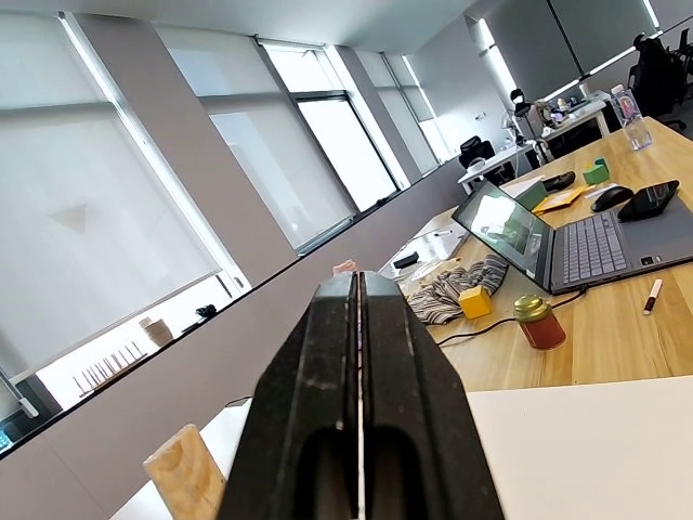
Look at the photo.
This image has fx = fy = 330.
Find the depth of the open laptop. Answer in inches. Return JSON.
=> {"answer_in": 30.1}
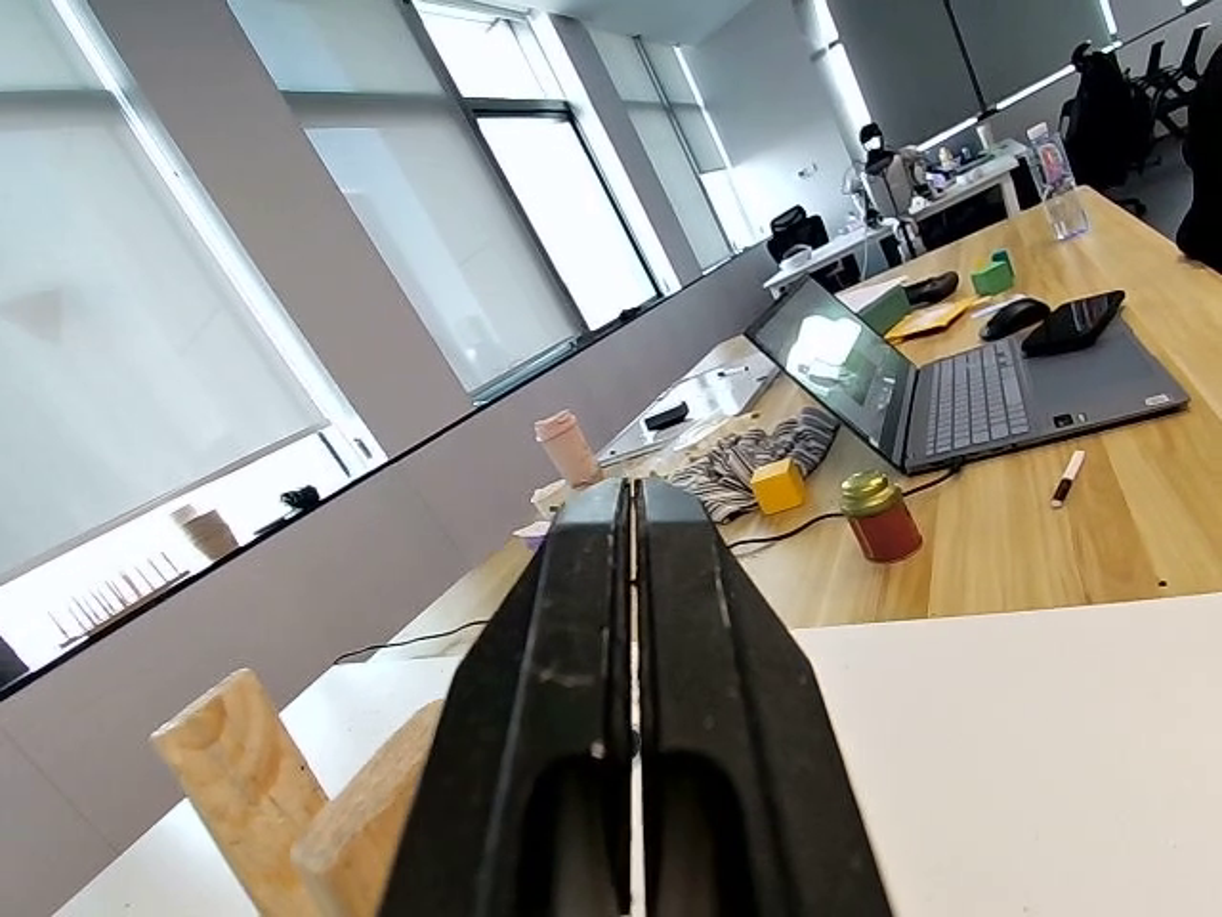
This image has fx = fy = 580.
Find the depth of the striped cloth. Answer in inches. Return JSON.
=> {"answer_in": 33.5}
